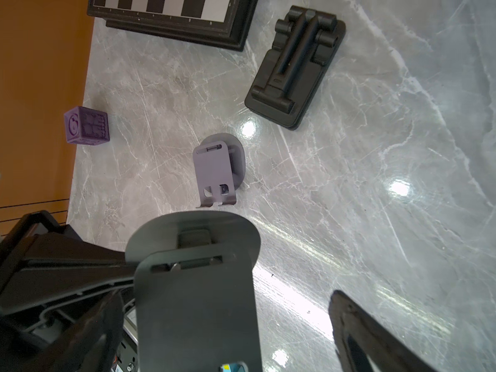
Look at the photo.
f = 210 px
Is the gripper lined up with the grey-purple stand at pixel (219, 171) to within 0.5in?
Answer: no
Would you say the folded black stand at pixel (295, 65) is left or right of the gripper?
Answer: right
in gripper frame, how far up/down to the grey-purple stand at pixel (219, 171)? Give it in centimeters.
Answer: 2.9cm down
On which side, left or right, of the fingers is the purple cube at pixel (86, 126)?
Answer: left
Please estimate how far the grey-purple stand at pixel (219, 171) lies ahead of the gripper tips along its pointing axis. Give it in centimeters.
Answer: 20.1cm
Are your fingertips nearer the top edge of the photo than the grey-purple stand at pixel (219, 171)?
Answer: no
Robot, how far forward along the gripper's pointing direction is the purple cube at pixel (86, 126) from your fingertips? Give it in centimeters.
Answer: 33.1cm
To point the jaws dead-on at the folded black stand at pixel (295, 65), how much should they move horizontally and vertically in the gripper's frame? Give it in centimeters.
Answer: 7.2cm right, 9.2cm up
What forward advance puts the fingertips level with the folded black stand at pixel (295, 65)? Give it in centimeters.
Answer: 19.0cm
